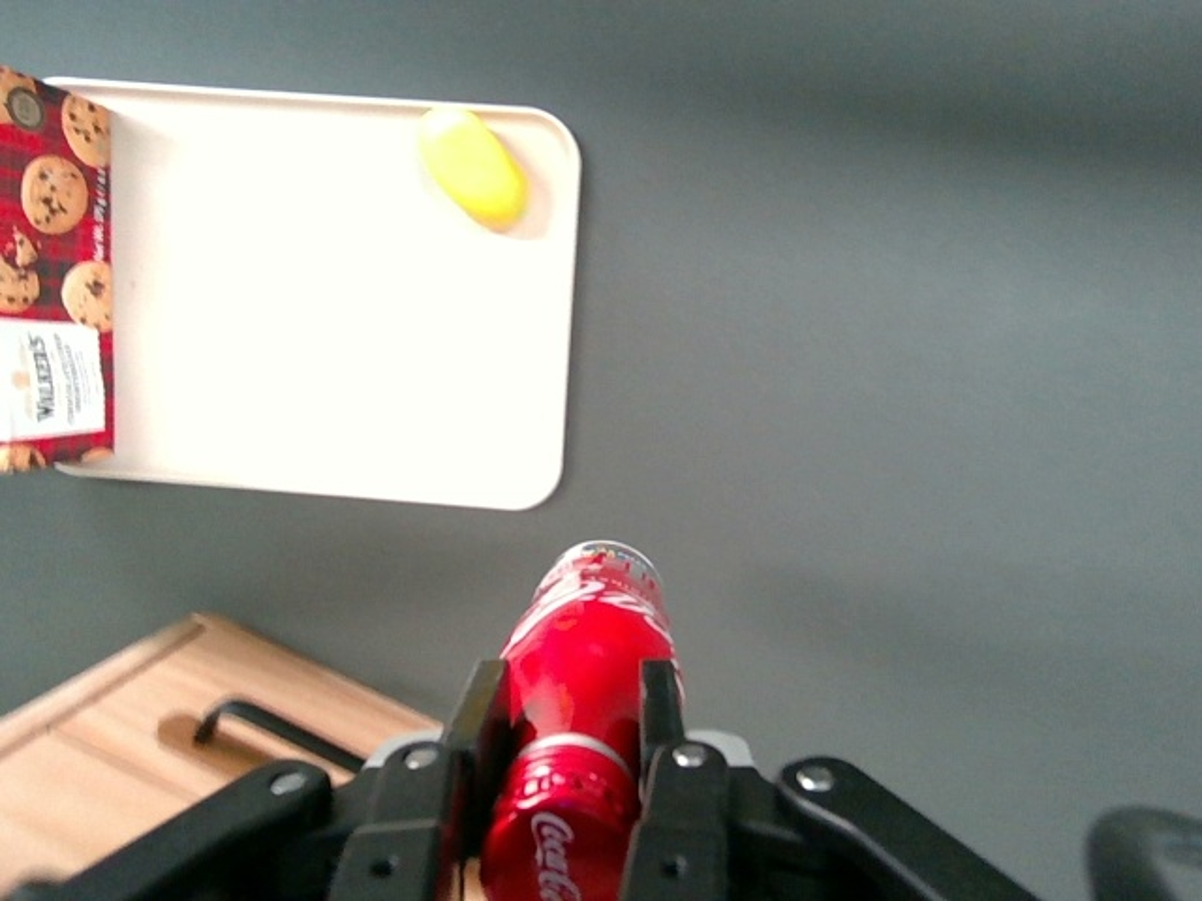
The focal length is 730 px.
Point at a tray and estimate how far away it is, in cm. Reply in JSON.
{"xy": [327, 333], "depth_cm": 50.1}
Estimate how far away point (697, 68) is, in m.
0.472
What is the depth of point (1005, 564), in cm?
51.7
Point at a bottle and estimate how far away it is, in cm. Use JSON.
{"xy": [566, 811], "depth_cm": 11.3}
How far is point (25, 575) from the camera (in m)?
0.531
